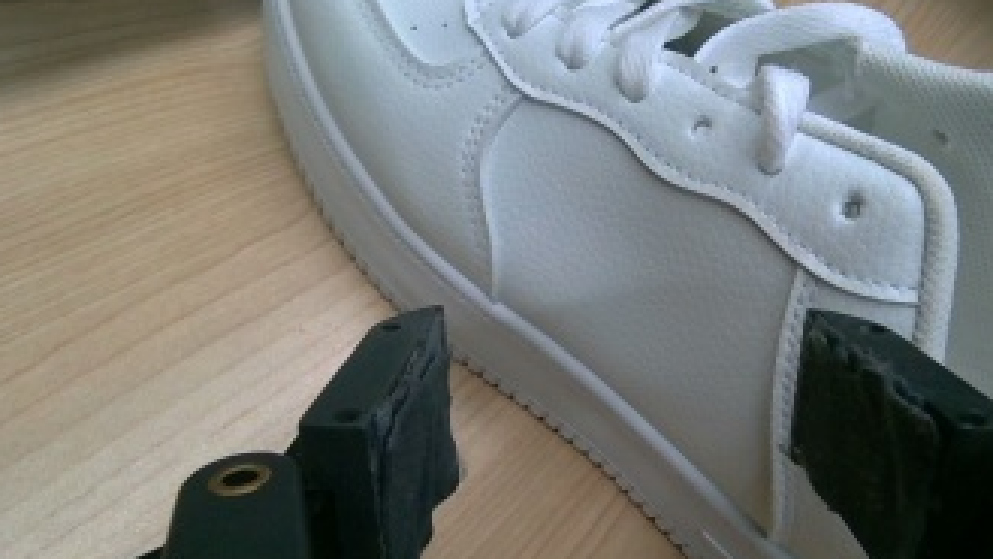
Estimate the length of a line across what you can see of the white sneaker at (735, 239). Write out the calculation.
Real size ~ 11.2 cm
Edge pixels: (566, 430), (903, 51)
Size in the image = sqrt((903 - 566)**2 + (430 - 51)**2) = 507 px
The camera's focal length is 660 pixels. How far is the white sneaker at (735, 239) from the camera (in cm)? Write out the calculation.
Depth = focal length * real size / size in the image = 660 * 11.2 / 507 = 14.6 cm
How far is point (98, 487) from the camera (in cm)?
13.9
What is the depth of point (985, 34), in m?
0.363
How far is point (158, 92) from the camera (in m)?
0.182
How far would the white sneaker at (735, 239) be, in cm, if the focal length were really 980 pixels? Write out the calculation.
Depth = focal length * real size / size in the image = 980 * 11.2 / 507 = 21.6 cm
